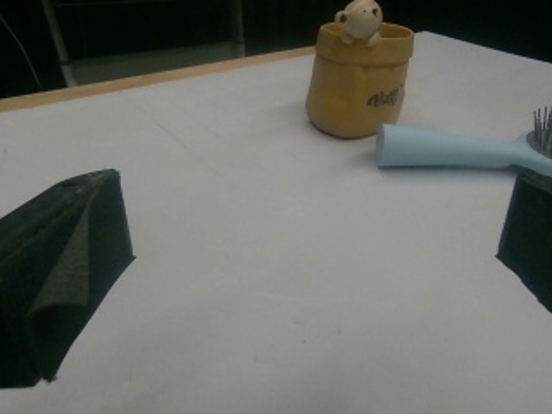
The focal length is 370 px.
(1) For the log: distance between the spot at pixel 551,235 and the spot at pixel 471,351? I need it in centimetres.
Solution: 9.7
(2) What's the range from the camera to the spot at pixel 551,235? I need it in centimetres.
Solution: 7.2
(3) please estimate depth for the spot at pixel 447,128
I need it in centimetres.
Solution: 32.3
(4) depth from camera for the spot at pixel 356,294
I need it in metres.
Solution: 0.174
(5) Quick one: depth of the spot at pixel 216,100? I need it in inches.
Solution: 14.5
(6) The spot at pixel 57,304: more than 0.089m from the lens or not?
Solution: No
